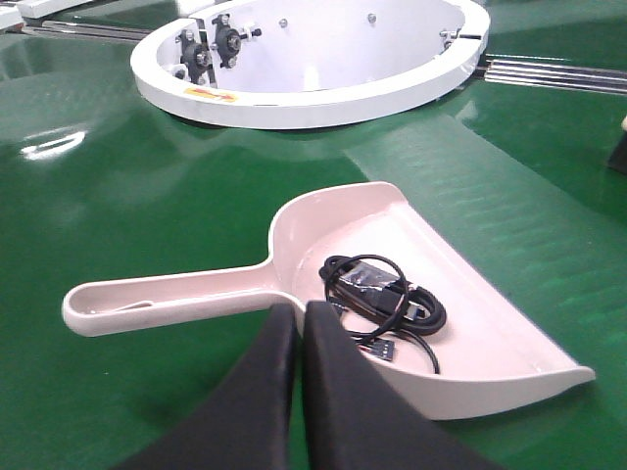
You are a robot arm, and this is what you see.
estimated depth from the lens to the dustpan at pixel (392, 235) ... 43 cm
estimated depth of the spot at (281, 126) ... 61 cm
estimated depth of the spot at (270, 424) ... 7 cm
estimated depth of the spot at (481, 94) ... 66 cm
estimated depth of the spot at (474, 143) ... 55 cm
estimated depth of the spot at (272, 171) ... 54 cm
